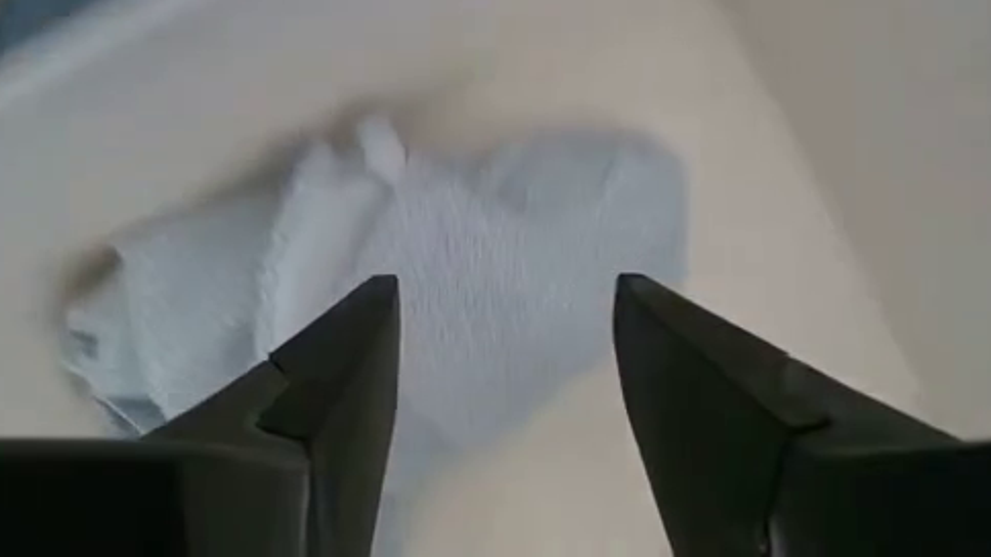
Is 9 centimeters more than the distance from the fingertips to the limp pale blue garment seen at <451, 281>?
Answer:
No.
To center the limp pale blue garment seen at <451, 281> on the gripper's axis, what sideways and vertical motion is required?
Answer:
Left by 0.6 centimeters, then down by 7.2 centimeters.
